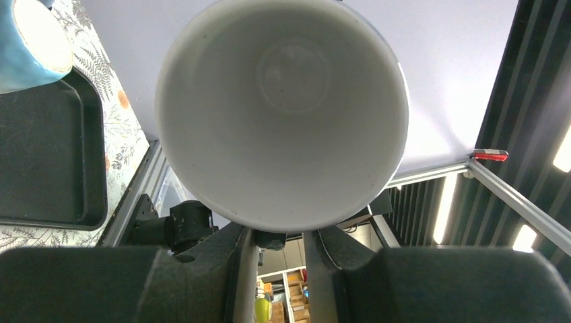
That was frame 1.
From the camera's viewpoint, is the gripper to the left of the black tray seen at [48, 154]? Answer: no
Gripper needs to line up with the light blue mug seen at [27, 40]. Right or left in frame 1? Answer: left
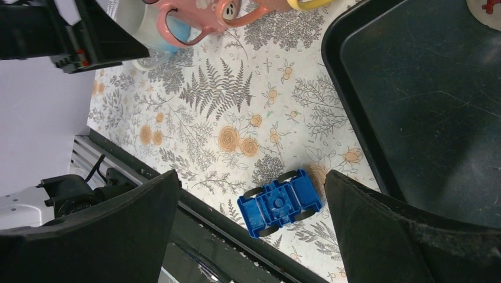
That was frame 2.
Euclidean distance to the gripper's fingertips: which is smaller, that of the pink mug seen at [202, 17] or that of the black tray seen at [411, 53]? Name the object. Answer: the black tray
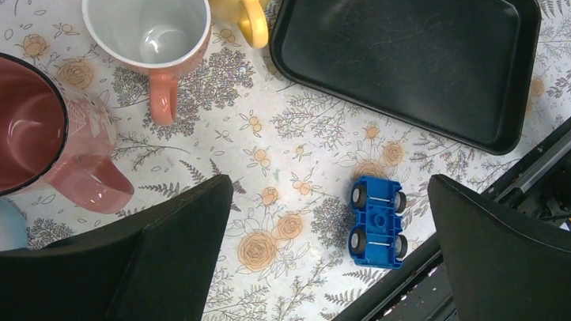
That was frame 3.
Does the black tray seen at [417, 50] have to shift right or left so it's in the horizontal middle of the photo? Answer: left
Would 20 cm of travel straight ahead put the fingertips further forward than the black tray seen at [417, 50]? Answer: no
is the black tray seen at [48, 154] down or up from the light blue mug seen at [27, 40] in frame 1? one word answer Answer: down
